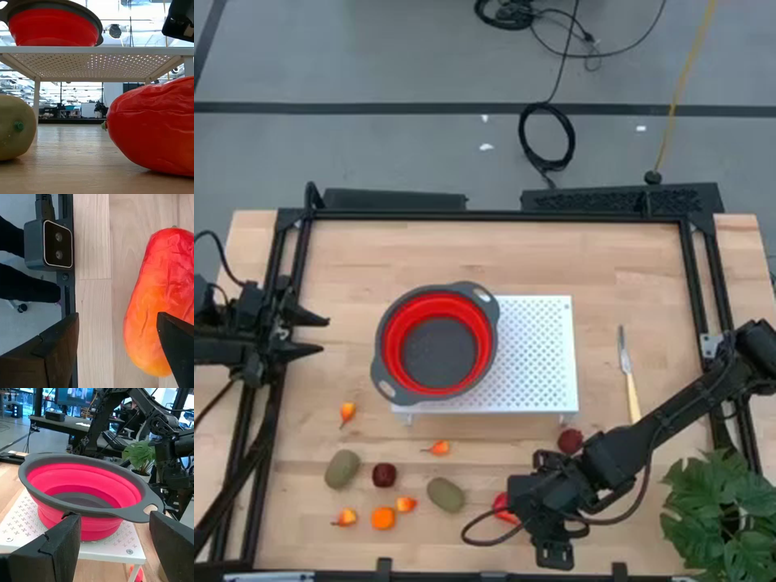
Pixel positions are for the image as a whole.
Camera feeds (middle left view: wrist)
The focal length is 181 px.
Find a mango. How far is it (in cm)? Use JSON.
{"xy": [169, 299], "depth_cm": 12.5}
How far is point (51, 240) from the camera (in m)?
0.171
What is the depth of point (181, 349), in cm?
7.8
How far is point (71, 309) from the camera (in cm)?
21.3
